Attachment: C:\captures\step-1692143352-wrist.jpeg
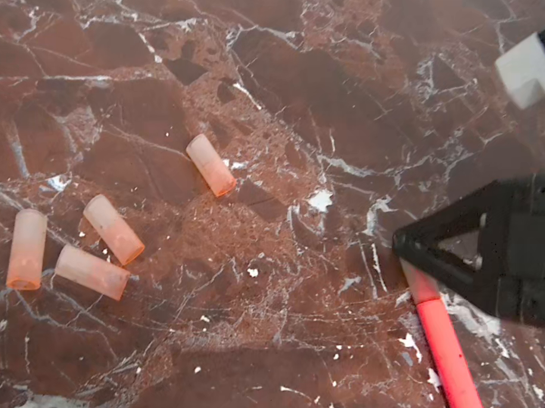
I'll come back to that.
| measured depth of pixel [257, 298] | 23.5 centimetres |
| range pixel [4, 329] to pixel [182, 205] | 11.7 centimetres |
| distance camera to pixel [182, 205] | 24.1 centimetres |
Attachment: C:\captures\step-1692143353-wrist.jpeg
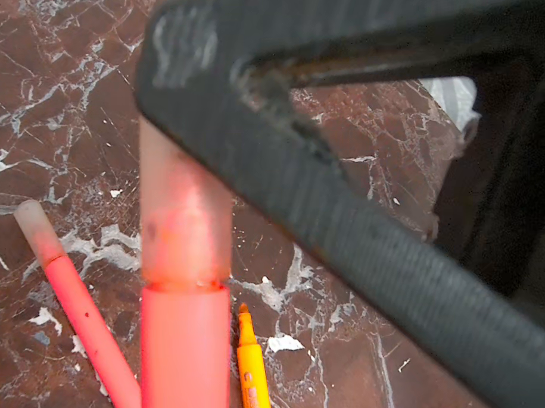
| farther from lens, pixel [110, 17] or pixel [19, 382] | Pixel [110, 17] |
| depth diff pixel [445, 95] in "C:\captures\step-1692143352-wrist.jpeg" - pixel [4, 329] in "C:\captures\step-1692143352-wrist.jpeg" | 25.7 centimetres |
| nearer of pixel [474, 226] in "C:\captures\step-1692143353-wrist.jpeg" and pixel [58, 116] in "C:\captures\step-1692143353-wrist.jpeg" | Pixel [474, 226] in "C:\captures\step-1692143353-wrist.jpeg" |
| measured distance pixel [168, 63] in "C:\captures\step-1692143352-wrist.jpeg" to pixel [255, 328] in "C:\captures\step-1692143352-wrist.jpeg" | 18.6 centimetres |
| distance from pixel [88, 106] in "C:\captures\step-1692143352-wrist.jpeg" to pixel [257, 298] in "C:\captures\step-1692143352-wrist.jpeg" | 15.4 centimetres |
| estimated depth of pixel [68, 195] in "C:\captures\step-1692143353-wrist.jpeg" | 22.9 centimetres |
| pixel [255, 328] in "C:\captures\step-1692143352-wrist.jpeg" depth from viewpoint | 22.6 centimetres |
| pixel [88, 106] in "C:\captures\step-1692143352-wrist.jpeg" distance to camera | 24.3 centimetres |
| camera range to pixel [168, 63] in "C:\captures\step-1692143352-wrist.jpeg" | 29.0 centimetres |
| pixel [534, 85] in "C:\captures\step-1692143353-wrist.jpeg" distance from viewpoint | 8.1 centimetres |
